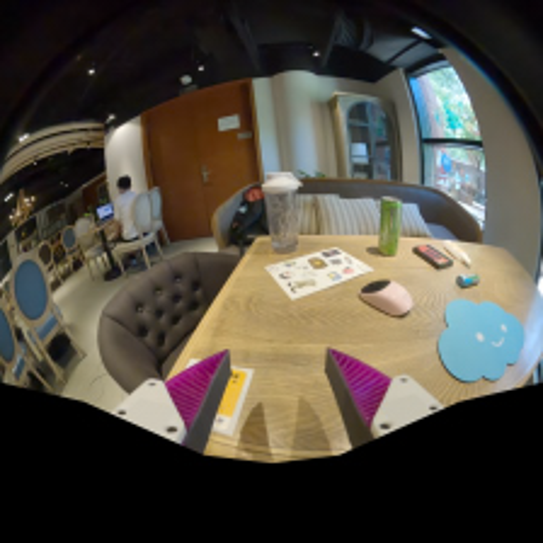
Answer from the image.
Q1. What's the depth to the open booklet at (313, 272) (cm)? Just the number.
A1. 48

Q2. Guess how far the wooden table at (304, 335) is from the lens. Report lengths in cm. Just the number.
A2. 31

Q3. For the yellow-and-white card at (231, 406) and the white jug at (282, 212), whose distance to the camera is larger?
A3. white jug

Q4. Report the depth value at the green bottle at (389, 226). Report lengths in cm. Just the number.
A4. 47

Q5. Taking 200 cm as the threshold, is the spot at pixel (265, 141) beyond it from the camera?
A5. Yes.

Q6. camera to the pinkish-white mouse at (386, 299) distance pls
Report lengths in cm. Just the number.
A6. 32

